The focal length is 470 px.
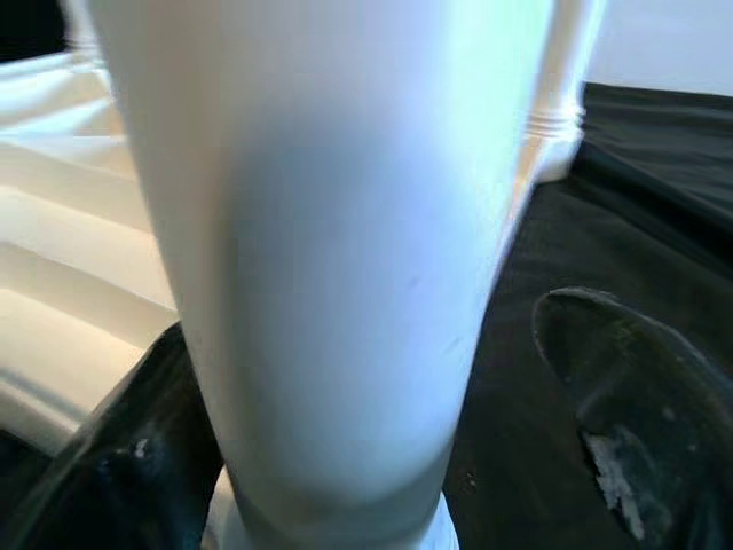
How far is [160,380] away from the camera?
0.213 ft

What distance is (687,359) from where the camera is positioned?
0.065m

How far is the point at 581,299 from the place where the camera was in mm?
83

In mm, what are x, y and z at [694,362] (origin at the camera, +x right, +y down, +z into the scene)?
(46, 13, 65)

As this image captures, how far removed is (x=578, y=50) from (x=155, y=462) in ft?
1.149

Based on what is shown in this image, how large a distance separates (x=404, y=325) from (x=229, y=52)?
1.31 inches

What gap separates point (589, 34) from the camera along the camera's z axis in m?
0.309

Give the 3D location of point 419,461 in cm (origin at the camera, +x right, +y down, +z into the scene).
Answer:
(0.8, 2.7, 6.6)

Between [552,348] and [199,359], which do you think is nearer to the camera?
[199,359]

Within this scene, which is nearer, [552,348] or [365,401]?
[365,401]

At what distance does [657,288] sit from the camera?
0.278 m

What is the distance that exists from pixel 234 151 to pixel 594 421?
0.067 meters

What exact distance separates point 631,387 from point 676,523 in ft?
0.059

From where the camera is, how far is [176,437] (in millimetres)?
62

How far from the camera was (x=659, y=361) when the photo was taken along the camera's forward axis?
6.7cm

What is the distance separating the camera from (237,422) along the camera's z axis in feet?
0.198

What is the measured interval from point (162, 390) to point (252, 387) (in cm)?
1.7

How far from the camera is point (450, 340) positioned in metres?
0.069

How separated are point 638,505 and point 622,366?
2.0 centimetres

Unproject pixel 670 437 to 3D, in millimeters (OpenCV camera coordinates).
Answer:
(42, 23, 63)
